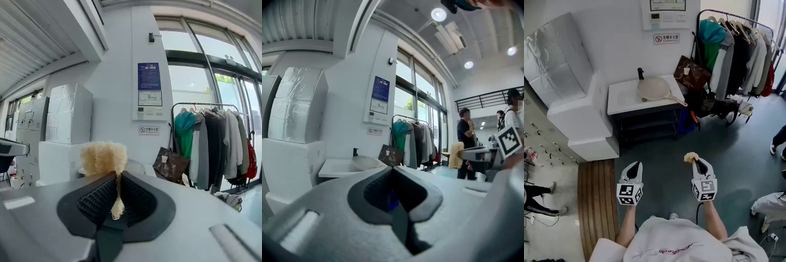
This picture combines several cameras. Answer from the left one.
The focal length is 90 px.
Please determine whether the fluffy tuft at <103, 157> is closer to the camera than the surface at <133, 108>. True or false? Answer: true
Please estimate how far the fluffy tuft at <103, 157> lies from the surface at <133, 108>. (Unit: cm) Tell me briefly. Answer: About 110.5 cm apart.
Work out how far the surface at <115, 55> is from the camera's viewpoint. (Unit: cm) Tell me briefly. Answer: It's 129.0 cm away.
Along the viewing direction, how far away is the surface at <131, 126> (cm)? Tell me briefly. Answer: I'd estimate 119.3 cm.
How far back from the lens is the surface at <59, 140> (cm)? Tell me briefly. Answer: Depth: 83.4 cm.
